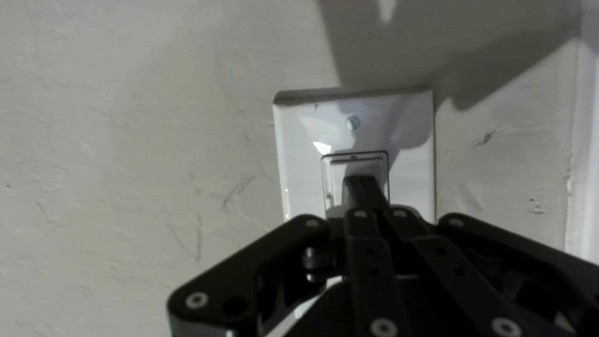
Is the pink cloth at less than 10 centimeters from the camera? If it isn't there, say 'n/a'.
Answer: n/a
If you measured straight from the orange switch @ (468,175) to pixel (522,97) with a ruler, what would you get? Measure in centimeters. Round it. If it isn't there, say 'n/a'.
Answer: n/a
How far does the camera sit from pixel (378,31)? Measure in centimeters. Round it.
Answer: 17
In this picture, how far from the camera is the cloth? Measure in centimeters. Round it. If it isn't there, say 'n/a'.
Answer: n/a
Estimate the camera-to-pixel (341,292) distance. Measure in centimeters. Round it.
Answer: 9
